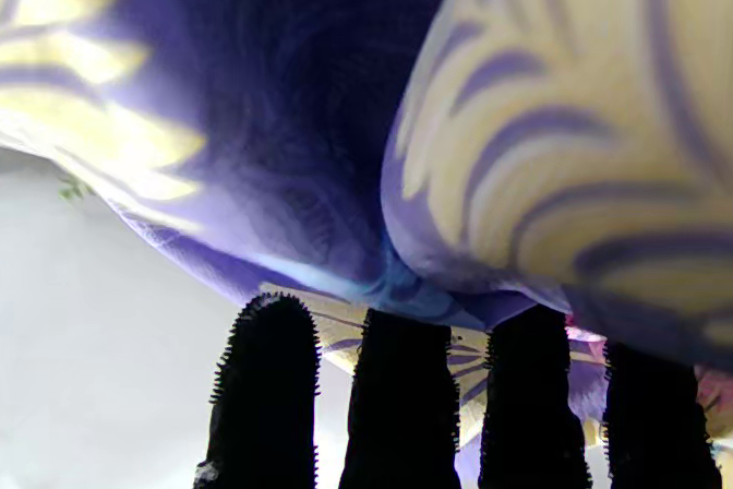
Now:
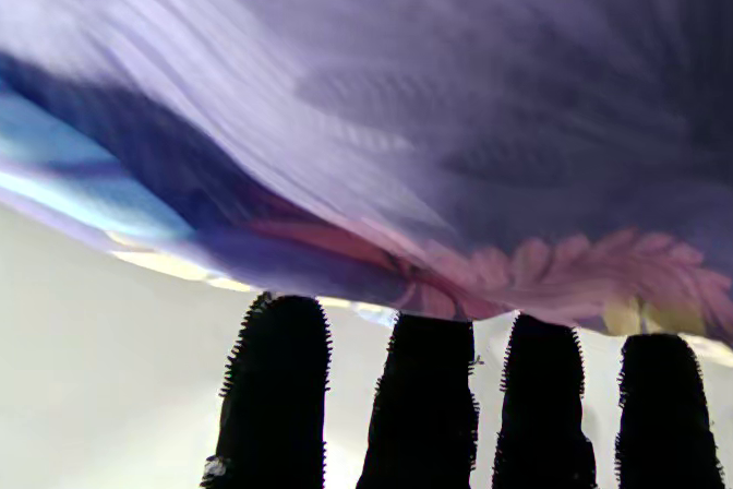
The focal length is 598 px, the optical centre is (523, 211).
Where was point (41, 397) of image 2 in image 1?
[102, 409]
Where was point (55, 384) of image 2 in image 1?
[115, 397]
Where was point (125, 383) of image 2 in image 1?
[183, 403]
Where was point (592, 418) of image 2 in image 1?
hidden
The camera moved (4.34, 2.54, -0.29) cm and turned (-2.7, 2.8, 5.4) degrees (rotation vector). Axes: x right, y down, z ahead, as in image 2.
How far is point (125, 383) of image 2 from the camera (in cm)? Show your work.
Match in image 1: (183, 403)
Lens distortion: small
Without the rotation = (183, 403) rotated by (2.7, -2.8, -5.4) degrees = (168, 410)
Disparity in x = 168 - 125 = 43 px
Pixels from centre = 168 - 523 = -355 px
Depth = (focal length × move right - pixels from centre × move ahead) / disparity = (598 × 4.34 - (-355) × (-0.29)) / 43 = (2595.32 - 102.95) / 43 = 2492.37 / 43 = 58.0 cm
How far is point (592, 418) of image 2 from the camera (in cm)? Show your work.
Match in image 1: hidden, so can't triangulate
Depth by eye ≈ 85.9 cm
